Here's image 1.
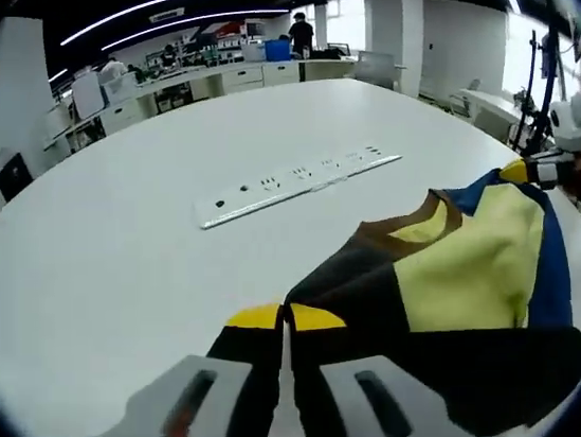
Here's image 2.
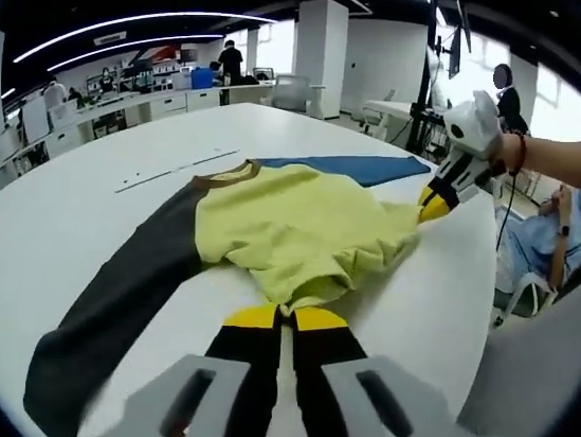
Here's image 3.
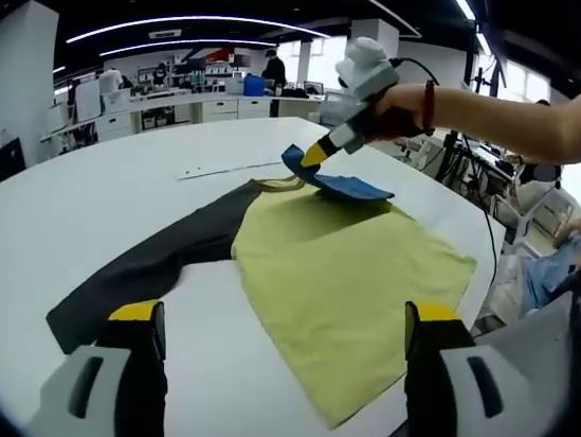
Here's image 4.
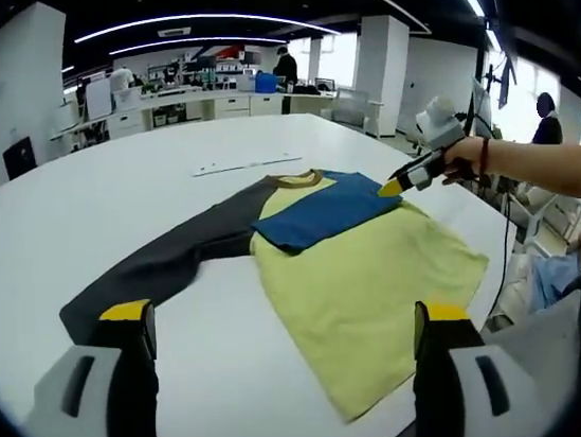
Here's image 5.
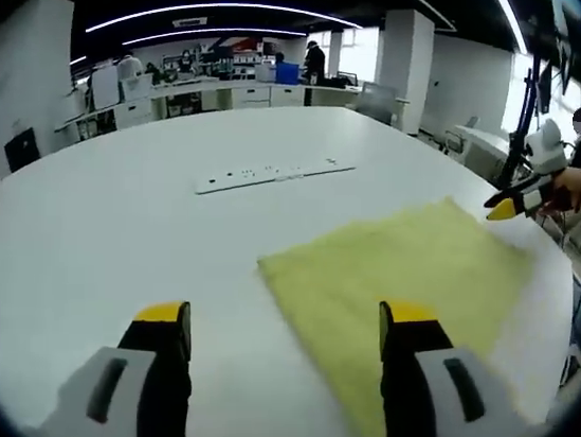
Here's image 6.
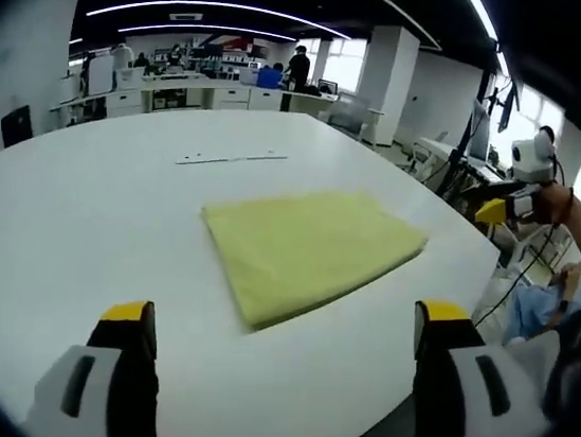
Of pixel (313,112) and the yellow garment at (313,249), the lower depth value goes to the yellow garment at (313,249).
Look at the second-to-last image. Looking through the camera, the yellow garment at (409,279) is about 0.205 m away.
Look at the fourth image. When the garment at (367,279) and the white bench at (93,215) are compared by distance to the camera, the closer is the garment.
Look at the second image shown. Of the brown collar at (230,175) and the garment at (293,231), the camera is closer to the garment.
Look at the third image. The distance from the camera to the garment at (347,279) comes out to 0.283 m.
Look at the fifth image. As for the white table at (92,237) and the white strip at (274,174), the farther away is the white strip.
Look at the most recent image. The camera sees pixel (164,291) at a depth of 0.222 m.
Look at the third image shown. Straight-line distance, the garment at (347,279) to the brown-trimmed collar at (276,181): 0.276 m.
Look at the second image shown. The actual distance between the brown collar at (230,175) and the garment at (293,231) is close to 0.191 m.
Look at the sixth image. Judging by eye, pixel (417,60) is 3.469 m from the camera.
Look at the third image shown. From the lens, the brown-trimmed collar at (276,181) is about 0.482 m away.
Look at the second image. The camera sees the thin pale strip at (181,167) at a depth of 0.413 m.
